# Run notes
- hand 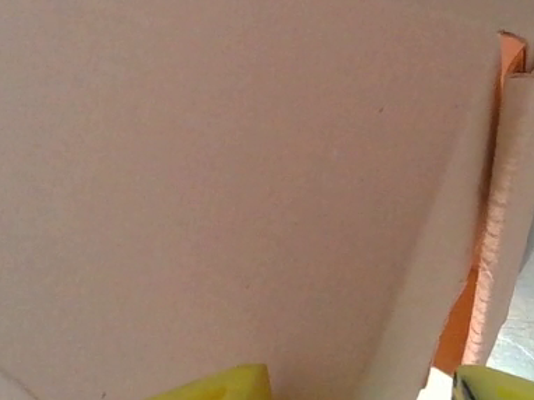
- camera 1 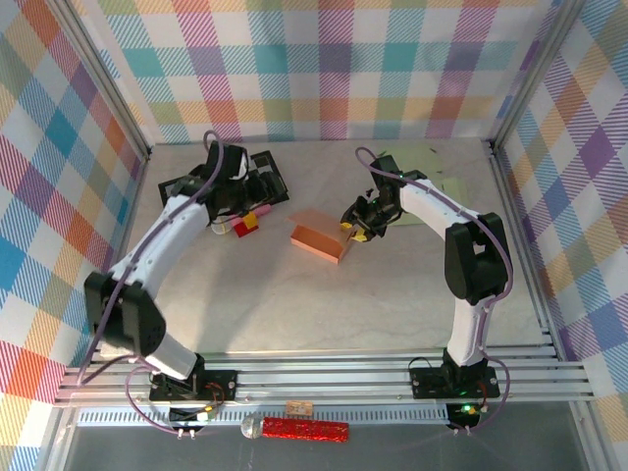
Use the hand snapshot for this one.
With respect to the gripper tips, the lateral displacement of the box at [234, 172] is 0.024 m to the left.
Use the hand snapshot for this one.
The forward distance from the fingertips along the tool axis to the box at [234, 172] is 0.027 m.
